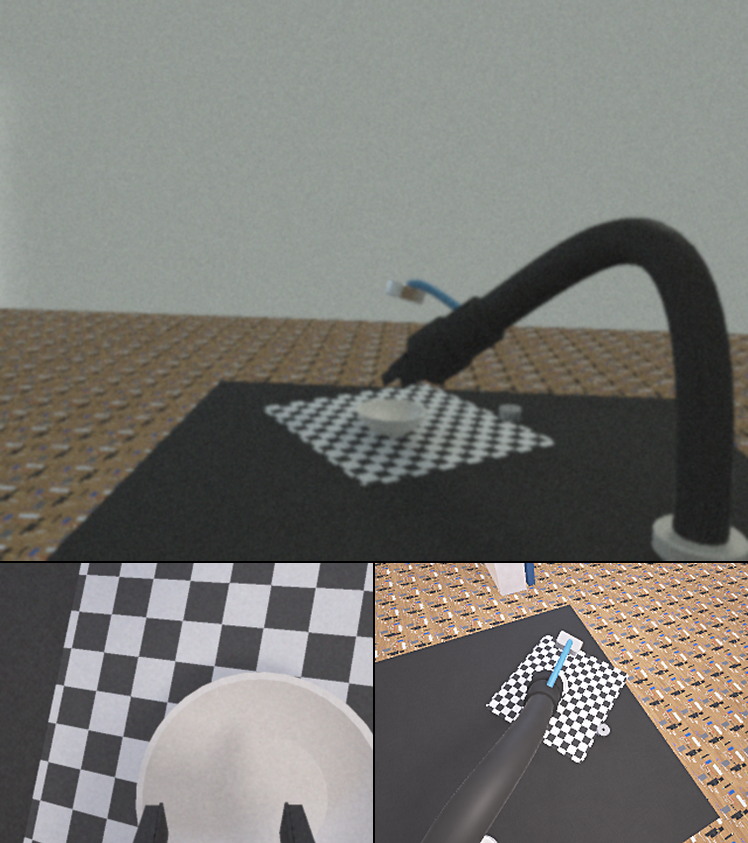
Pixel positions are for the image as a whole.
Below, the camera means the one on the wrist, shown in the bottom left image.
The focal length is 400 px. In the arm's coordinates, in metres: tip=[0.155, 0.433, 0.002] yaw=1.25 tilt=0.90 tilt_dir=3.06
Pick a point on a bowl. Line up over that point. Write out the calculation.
Bowl: at (243, 789)
Going straight down, the gripper lands at: (266, 796)
Gap right in the image ≈ -0.012 m
Gap up in the image ≈ 0.003 m
Image right, in the arm's axes = (cos(yaw), sin(yaw)) = (cos(1.25), sin(1.25)) = (0.315, 0.949)
Image up, in the arm's axes = (-sin(yaw), cos(yaw)) = (-0.949, 0.315)
Move = gap right × image right + gap up × image up = -0.012 × (0.315, 0.949) + 0.003 × (-0.949, 0.315) = (-0.007, -0.010) m
Goal = tip + move = (0.155, 0.433) + (-0.007, -0.010) = (0.148, 0.423) m
Distance to move = √((-0.007)² + (-0.010)²) = 0.012 m
Lined up before the move (within 0.02 m)? 0.012 < 0.02, so yes
